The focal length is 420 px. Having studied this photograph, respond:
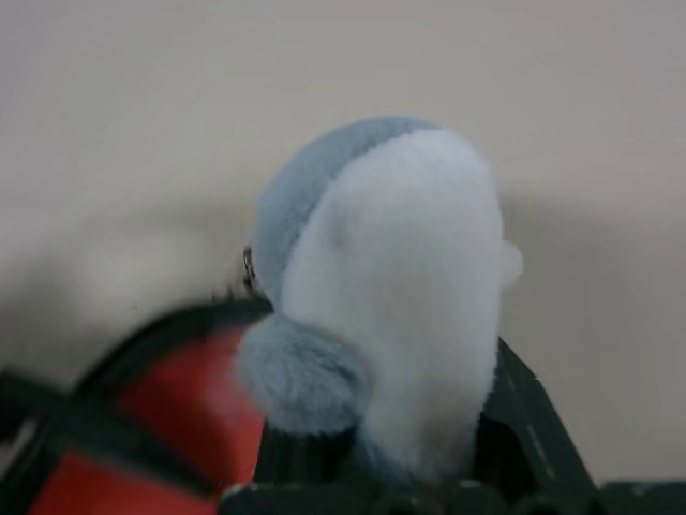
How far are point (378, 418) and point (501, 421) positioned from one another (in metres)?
0.018

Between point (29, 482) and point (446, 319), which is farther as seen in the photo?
point (29, 482)

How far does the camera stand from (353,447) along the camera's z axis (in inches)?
2.38

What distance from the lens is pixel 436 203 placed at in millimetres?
64

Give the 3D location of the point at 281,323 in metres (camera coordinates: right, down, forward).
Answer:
(-0.009, 0.010, 0.065)

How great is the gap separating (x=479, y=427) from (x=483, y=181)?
0.039 m

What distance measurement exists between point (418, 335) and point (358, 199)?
22 mm

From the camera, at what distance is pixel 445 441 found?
0.061 metres

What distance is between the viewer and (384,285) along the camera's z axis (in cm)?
6.1

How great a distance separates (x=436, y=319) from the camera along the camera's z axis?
0.061 meters

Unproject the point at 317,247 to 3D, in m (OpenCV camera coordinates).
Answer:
(-0.003, -0.002, 0.065)

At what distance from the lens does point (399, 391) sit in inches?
2.36

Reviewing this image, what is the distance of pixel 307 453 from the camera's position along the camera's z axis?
57 millimetres

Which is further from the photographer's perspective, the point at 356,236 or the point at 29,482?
the point at 29,482

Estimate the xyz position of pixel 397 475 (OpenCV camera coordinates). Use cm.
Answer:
(0.8, 3.0, 5.8)

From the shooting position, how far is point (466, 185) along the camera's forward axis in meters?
0.067

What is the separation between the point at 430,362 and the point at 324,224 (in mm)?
26

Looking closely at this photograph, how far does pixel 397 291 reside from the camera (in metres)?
0.061

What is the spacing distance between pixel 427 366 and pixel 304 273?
2.3cm

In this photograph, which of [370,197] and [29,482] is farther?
[29,482]
